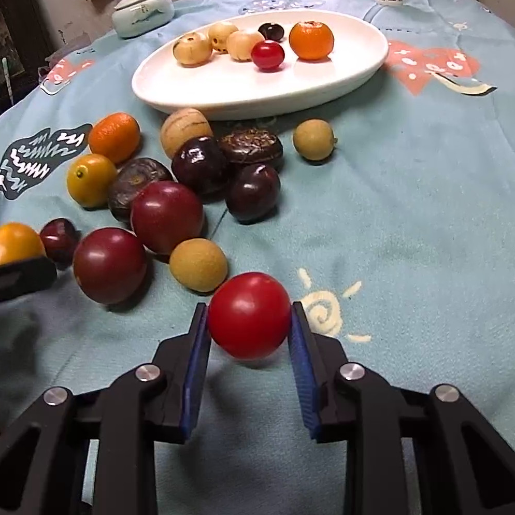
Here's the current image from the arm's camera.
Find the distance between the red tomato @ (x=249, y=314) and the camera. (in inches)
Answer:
That's 4.0 in.
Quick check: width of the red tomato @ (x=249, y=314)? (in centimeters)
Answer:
About 3.1 cm, judging by the image.
